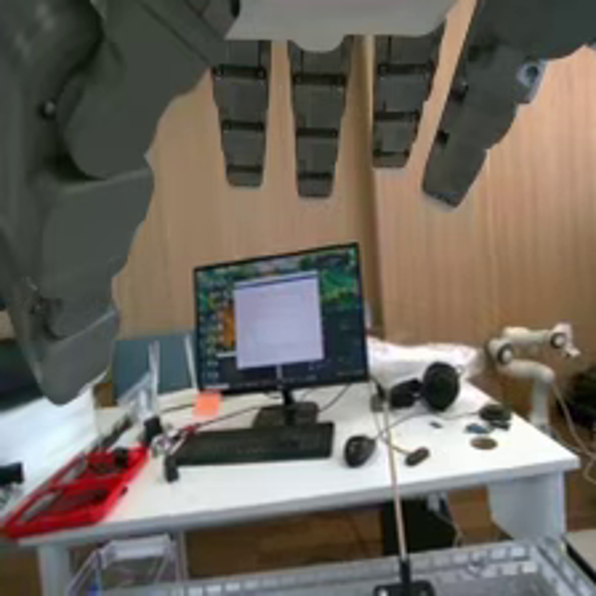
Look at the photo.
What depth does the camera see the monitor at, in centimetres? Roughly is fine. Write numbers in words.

One hundred twelve centimetres.

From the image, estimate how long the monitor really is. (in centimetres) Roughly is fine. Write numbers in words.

Fifty-two centimetres.

